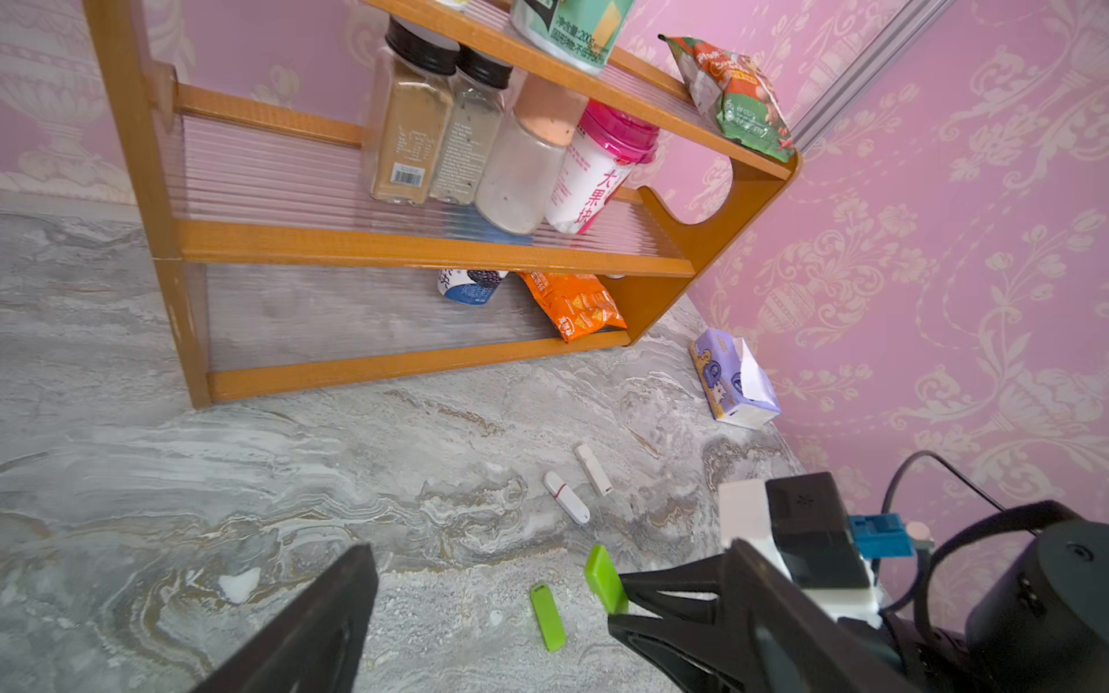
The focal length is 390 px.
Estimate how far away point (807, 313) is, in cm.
69.0
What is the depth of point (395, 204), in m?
0.29
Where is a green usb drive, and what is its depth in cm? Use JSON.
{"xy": [544, 607], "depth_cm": 32.5}
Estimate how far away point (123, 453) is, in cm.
25.9
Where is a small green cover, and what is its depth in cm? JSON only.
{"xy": [602, 576], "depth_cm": 21.8}
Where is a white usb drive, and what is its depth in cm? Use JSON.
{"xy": [560, 489], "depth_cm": 39.2}
